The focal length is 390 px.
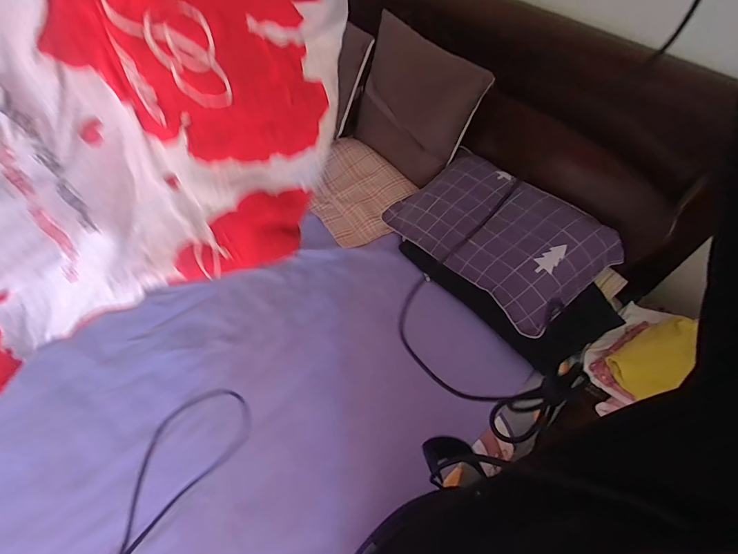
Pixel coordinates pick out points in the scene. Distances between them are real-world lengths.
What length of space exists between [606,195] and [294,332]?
94.2cm

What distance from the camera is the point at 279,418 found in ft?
2.686

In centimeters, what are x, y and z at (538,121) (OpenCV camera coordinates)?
(50.2, -46.2, 114.8)

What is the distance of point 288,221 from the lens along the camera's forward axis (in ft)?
2.691

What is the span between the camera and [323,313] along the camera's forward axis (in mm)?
1046

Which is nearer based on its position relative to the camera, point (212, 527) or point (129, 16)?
point (129, 16)

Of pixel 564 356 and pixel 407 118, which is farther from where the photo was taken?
pixel 407 118

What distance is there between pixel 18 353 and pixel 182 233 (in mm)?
336

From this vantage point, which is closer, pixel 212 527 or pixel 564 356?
pixel 212 527

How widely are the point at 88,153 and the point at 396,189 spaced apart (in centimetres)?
81.7

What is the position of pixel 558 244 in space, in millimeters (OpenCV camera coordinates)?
(475, -82, 968)

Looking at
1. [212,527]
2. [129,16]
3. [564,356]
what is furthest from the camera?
[564,356]

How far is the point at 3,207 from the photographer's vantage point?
575 mm

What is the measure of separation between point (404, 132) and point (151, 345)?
94.2cm

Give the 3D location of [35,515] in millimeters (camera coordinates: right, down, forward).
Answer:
(-661, 473, 770)

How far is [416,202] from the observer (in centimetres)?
117.6

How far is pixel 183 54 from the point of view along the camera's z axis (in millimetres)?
608

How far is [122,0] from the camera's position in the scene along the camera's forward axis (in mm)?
505

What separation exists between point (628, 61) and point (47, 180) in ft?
4.078

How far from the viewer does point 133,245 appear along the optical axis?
760 mm

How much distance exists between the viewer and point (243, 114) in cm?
74.1

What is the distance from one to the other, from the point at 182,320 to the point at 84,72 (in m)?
0.603

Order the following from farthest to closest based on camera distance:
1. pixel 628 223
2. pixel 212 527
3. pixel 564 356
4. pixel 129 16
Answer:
pixel 628 223, pixel 564 356, pixel 212 527, pixel 129 16
